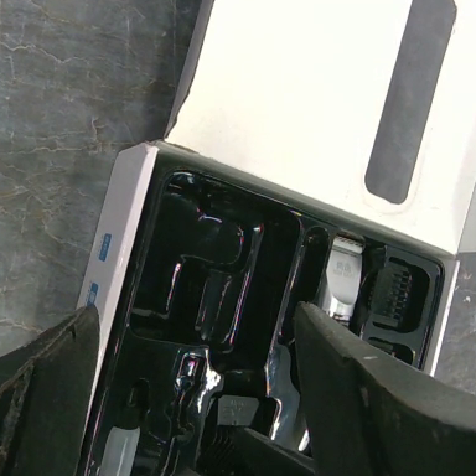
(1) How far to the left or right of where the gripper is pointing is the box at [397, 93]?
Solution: Approximately 134 millimeters right.
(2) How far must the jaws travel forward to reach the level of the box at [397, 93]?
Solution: Still 210 millimeters.
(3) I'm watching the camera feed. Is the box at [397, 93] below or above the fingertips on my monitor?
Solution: In the 2D image, the box at [397, 93] is above the fingertips.
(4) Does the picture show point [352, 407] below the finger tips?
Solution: Yes.
